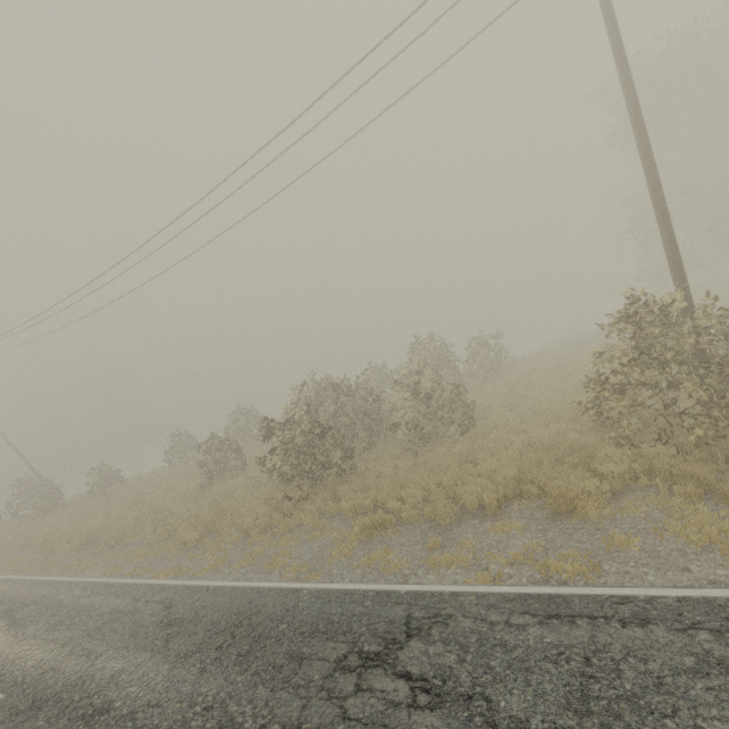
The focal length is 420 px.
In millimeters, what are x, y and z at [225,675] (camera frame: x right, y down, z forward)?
(-2179, 4896, 6476)

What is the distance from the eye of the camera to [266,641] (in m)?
7.04

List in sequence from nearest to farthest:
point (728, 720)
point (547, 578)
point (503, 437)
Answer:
point (728, 720)
point (547, 578)
point (503, 437)

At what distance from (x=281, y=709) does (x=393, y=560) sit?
12.2ft

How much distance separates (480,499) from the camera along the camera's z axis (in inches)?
386

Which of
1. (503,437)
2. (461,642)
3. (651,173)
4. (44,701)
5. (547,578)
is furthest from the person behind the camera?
(503,437)

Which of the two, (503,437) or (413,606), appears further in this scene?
(503,437)

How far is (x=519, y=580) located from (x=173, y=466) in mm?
26669

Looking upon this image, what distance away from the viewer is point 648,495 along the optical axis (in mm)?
8164

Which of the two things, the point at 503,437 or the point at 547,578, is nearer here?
the point at 547,578

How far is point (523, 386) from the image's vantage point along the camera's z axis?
18.7 metres

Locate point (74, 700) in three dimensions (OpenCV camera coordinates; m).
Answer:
(-4.96, 5.77, 7.01)

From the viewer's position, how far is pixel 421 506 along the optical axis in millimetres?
10862

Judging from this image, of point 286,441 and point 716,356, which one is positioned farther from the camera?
point 286,441

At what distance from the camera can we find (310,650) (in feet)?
21.3

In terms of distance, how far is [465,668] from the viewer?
526cm

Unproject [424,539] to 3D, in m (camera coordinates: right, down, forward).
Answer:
(1.30, 3.85, 9.20)

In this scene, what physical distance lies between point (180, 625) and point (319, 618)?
3306 mm

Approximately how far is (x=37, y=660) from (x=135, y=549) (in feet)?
19.0

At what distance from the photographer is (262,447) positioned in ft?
82.1
